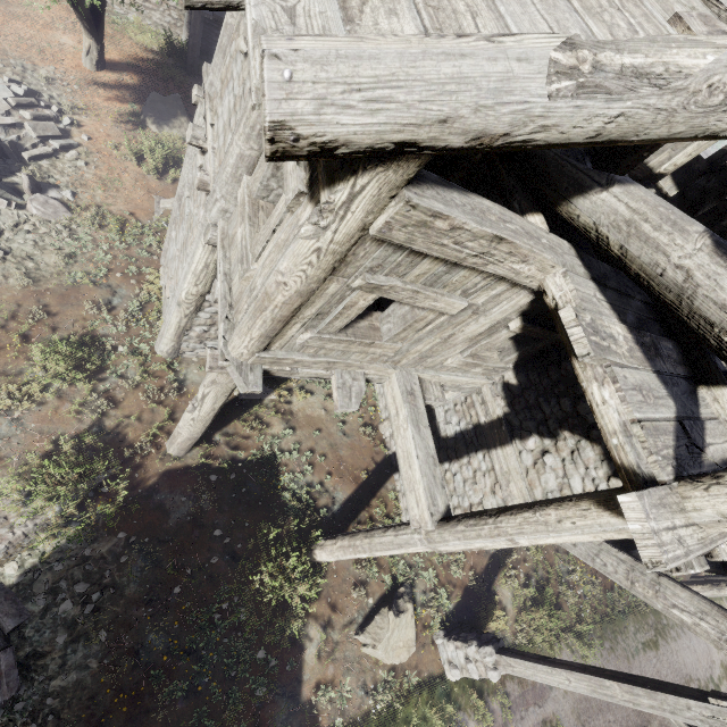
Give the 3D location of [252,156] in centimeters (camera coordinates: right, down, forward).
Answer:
(-131, -246, 431)

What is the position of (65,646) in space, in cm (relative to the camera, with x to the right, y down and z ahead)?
(-463, 440, 564)

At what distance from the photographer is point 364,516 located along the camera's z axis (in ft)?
27.2

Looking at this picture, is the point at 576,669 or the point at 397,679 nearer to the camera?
the point at 576,669

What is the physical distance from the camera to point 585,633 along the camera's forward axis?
9.30 meters

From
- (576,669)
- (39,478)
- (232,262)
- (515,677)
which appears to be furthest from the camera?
(515,677)

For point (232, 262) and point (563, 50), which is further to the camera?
point (232, 262)

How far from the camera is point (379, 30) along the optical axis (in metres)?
2.50

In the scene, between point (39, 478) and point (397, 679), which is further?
point (397, 679)

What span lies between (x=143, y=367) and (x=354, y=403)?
18.4ft

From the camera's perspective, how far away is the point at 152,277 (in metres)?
9.00

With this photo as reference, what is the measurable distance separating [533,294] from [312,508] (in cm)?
609

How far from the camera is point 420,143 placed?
2.05 m

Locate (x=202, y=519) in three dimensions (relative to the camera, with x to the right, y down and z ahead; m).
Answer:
(-3.07, 2.98, 6.94)

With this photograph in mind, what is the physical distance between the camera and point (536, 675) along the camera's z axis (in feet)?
20.3

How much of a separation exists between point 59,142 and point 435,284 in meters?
12.5

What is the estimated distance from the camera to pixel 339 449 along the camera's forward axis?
28.8ft

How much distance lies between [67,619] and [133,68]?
55.7ft

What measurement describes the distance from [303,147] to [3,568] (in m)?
7.96

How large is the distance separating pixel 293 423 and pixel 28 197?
849 centimetres

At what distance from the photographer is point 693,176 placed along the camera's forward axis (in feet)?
33.3

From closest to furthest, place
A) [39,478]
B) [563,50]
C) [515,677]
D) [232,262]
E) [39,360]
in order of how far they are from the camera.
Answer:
[563,50] → [232,262] → [39,478] → [39,360] → [515,677]

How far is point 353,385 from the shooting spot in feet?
17.2
